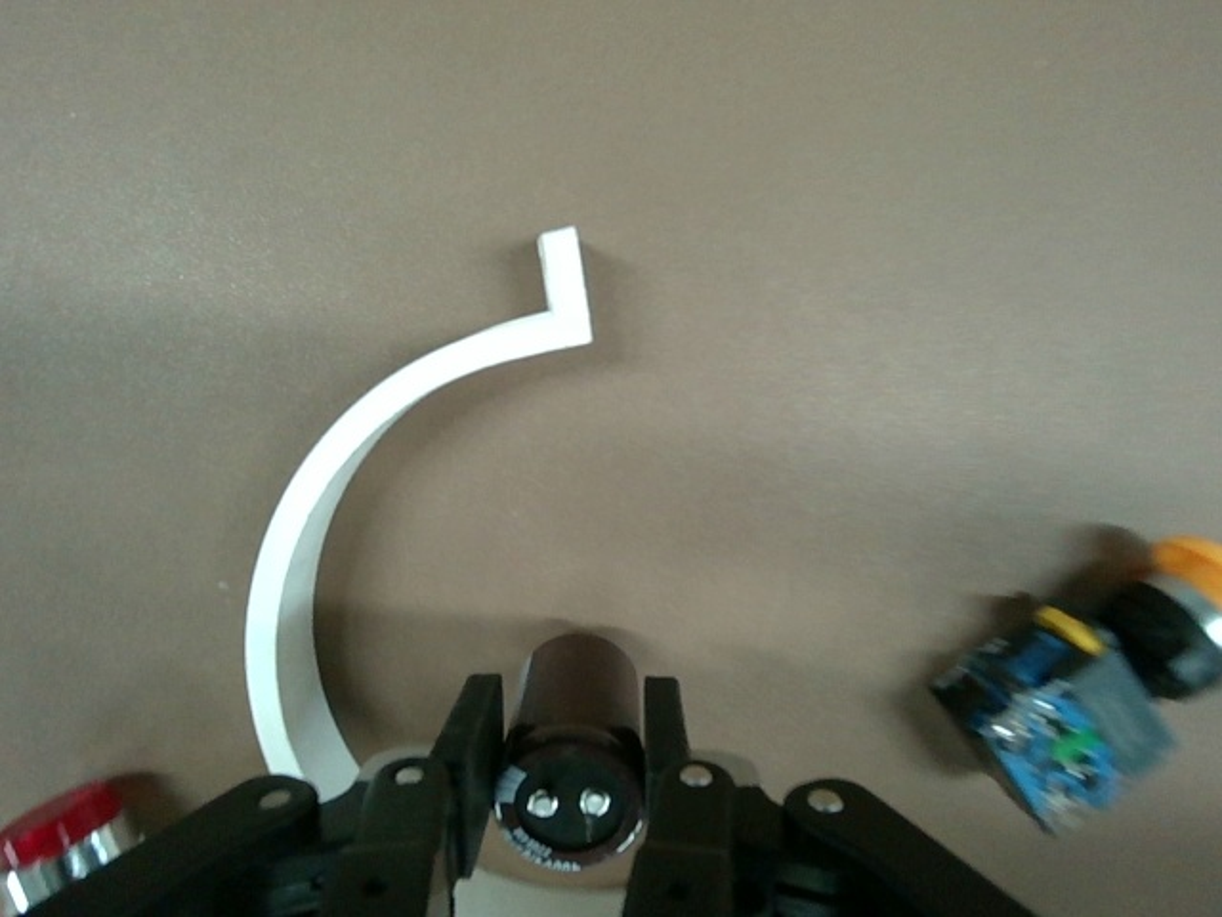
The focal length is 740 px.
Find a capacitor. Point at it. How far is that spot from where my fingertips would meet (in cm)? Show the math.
Where the fingertips would meet: pixel (570, 746), depth ≈ 16.4 cm
Capacitor: pixel (569, 788), depth ≈ 13.7 cm
Ahead = object depth - fingertip depth = 13.7 - 16.4 = -2.7 cm
Right of the fingertips ≈ 0.2 cm
Down from the fingertips ≈ -0.3 cm
Total distance = √(ahead² + right² + down²) = √((-2.7)² + 0.2² + (-0.3)²) = 2.7 cm
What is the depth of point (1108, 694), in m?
0.172
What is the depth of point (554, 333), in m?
0.157
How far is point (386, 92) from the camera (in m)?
0.173
